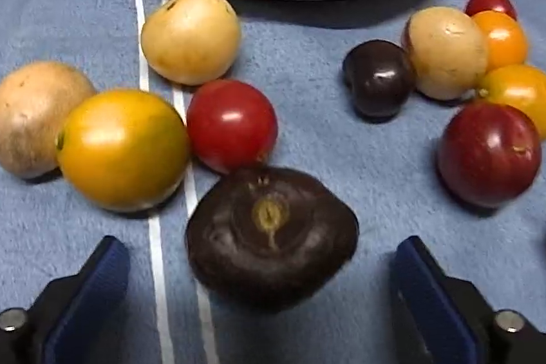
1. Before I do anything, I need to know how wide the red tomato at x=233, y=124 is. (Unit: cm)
Around 2.8cm, I'd say.
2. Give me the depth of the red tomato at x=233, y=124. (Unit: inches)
Close to 4.8in.
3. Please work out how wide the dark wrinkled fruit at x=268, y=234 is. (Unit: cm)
4.2cm or so.
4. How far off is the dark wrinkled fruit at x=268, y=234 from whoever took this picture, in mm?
Approximately 104mm.
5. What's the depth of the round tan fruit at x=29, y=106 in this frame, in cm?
Close to 11.4cm.
